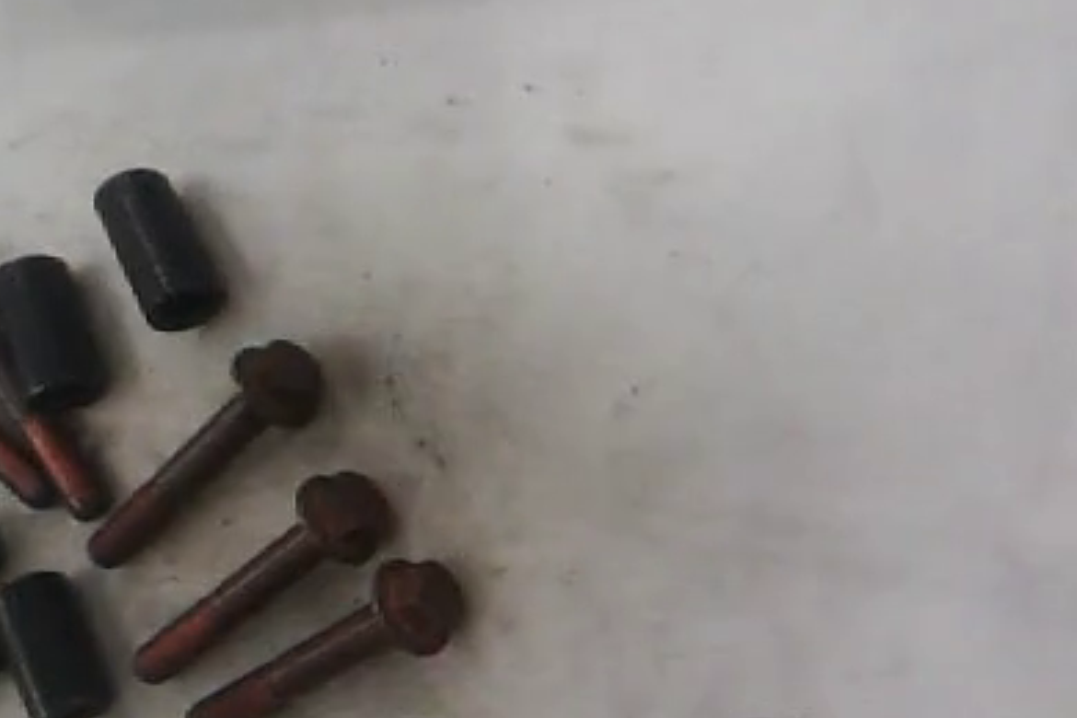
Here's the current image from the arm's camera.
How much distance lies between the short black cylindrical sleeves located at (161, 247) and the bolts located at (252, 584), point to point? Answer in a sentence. I'd say 3.1 in.
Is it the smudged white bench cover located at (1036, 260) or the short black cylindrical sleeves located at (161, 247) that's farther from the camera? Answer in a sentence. The short black cylindrical sleeves are more distant.
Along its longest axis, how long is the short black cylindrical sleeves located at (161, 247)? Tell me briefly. close to 1.5 in
